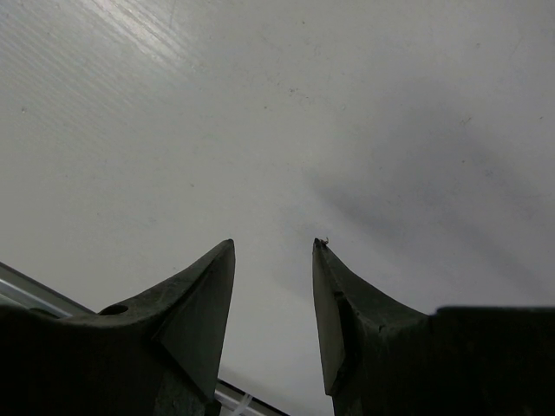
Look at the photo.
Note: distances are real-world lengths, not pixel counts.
<question>Tell me how far it is between point column 168, row 327 and point column 295, row 188.</question>
<answer>15.3 centimetres</answer>
<question>Tell me how far it is between point column 253, row 315 and point column 253, row 339.</question>
<answer>2.9 centimetres</answer>
<question>Tell me how far it is between point column 178, row 29 and point column 169, row 60.</question>
<answer>1.6 centimetres</answer>
<question>Point column 295, row 188 is how far from the camera?</question>
<answer>21.5 centimetres</answer>
<question>I want to know how far point column 253, row 339 is from the camera.</question>
<answer>28.9 centimetres</answer>
<question>depth from camera for point column 253, row 315</question>
<answer>27.5 centimetres</answer>
<question>Tell me which of point column 168, row 327 and point column 408, row 77 sits nearer to the lens.</question>
<answer>point column 168, row 327</answer>
